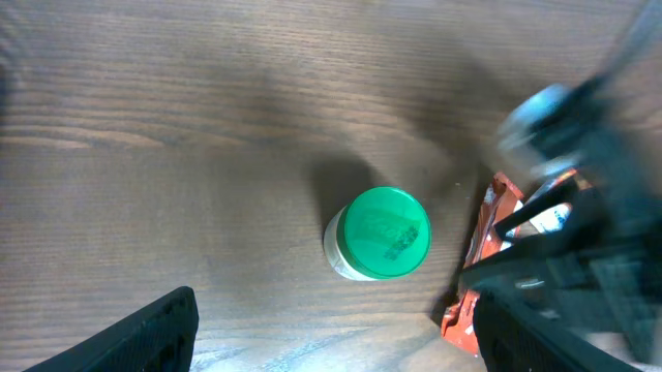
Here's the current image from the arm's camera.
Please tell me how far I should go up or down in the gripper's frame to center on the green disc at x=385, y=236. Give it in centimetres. Go 6.3 cm down.
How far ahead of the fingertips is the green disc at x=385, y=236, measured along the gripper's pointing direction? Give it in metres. 0.127 m ahead.
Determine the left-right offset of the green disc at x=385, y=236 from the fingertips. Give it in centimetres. It comes to 3.7 cm right.
